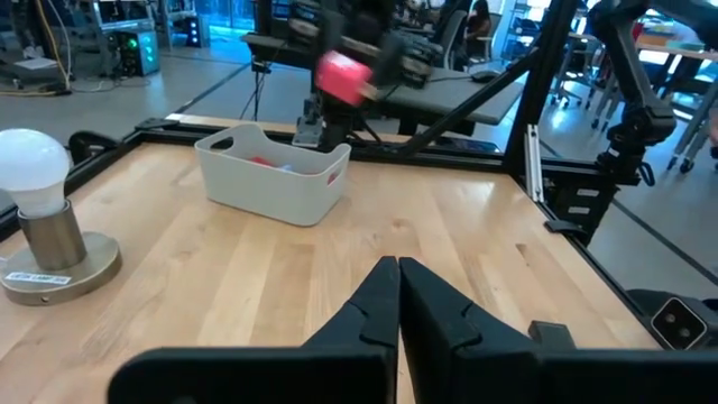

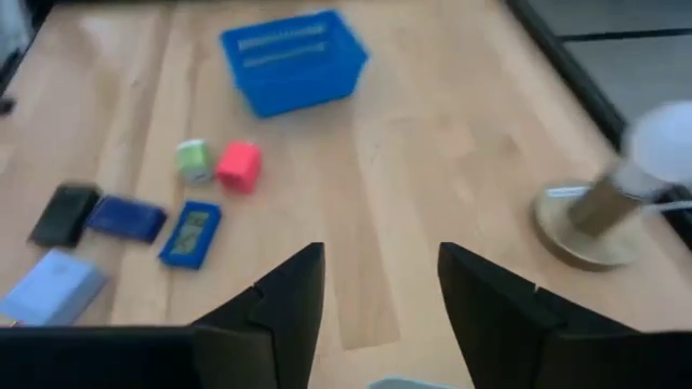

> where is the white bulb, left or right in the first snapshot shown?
left
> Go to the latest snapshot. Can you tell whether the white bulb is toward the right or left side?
right
